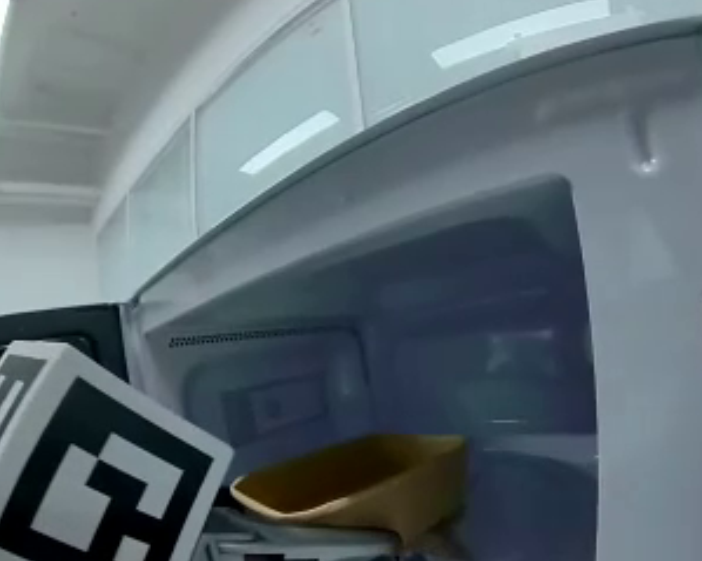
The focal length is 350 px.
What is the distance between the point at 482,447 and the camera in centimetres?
33.3

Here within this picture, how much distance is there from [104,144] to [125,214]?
3.441 ft

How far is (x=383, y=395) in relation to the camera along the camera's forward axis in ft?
1.366

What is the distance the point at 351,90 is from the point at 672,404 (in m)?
1.353

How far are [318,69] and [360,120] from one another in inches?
14.22

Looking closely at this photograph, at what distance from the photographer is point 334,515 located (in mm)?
146

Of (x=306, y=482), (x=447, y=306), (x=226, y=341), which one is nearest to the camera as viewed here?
(x=306, y=482)

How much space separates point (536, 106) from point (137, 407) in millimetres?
135

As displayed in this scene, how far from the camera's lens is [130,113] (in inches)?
104.39

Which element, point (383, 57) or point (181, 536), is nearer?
point (181, 536)

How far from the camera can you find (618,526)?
60mm

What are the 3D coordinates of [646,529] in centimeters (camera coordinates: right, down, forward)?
(7.4, 5.8, 5.5)

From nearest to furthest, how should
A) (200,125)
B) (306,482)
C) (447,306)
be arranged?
(306,482)
(447,306)
(200,125)

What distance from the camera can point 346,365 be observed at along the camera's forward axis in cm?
42.1

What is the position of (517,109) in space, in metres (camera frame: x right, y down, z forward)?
(0.039, -0.045, 0.083)

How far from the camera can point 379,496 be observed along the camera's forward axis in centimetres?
16.3

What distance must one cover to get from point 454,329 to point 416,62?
100.8cm

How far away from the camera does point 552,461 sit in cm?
27.8

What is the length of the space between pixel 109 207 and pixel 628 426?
3590 mm

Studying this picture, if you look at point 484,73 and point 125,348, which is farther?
point 125,348

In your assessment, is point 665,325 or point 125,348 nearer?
point 665,325

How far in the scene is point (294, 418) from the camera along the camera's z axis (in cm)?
36.3

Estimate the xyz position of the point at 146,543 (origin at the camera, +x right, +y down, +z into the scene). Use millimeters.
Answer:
(-65, 73, 82)
